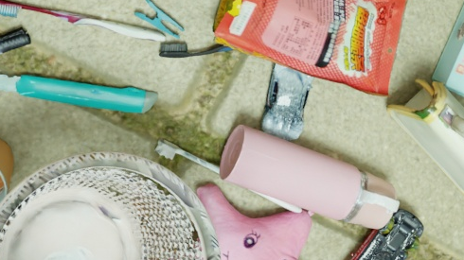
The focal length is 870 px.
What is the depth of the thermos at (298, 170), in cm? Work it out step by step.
Opposite edges: (223, 149), (395, 211)
Actual size parallel to the image plane ≈ 20.3 cm
Apparent size = √((395 - 223)² + (211 - 149)²) = 183 px
Distance = focal length · actual size / apparent size = 870 · 20.3 / 183 = 96.5 cm
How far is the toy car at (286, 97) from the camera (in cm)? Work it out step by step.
Opposite edges: (292, 69), (278, 137)
Actual size parallel to the image plane ≈ 7.8 cm
Apparent size = √((292 - 278)² + (137 - 69)²) = 69 px
Distance = focal length · actual size / apparent size = 870 · 7.8 / 69 = 98.3 cm
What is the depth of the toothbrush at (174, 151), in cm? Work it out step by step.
Opposite edges: (156, 144), (295, 212)
Actual size parallel to the image plane ≈ 17.4 cm
Apparent size = √((295 - 156)² + (212 - 144)²) = 155 px
Distance = focal length · actual size / apparent size = 870 · 17.4 / 155 = 97.7 cm
